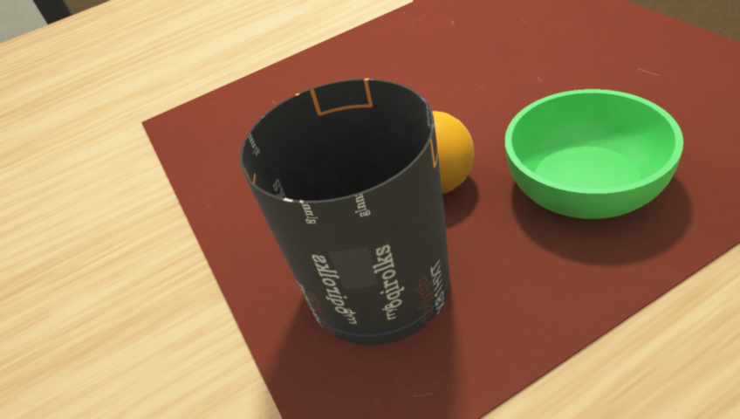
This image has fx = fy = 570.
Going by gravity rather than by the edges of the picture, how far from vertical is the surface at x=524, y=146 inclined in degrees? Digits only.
26
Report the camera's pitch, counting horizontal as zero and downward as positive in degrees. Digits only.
43
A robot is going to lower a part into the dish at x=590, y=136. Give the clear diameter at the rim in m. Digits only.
0.095
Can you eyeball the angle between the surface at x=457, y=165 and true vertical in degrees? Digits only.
11
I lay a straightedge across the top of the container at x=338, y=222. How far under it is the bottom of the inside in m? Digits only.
0.111
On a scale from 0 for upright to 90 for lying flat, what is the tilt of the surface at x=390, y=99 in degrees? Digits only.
1
